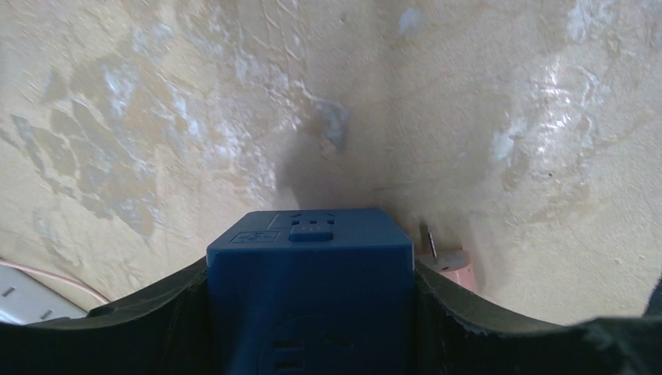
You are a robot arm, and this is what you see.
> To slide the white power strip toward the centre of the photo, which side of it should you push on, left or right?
left
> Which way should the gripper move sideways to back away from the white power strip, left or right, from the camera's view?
right
